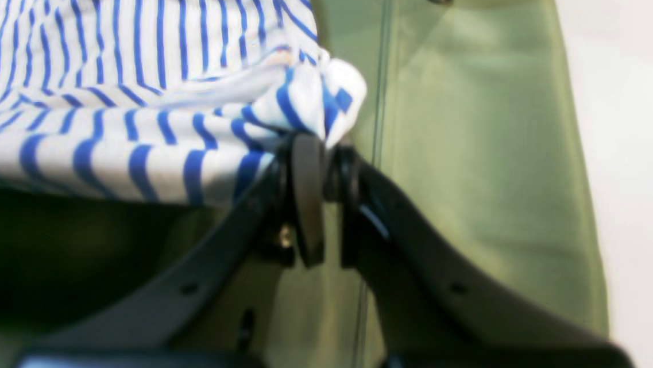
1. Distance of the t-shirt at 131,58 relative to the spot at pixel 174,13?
Just about 52 mm.
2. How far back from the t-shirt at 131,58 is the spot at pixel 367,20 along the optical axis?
Close to 53 mm.
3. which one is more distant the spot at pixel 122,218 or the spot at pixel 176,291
Probably the spot at pixel 122,218.
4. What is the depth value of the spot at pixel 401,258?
It's roughly 69 mm from the lens.
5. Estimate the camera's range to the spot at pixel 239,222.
Looks like 79 mm.
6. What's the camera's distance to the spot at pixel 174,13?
I'd estimate 259 mm.
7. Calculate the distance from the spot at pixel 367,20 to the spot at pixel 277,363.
It comes to 300 mm.
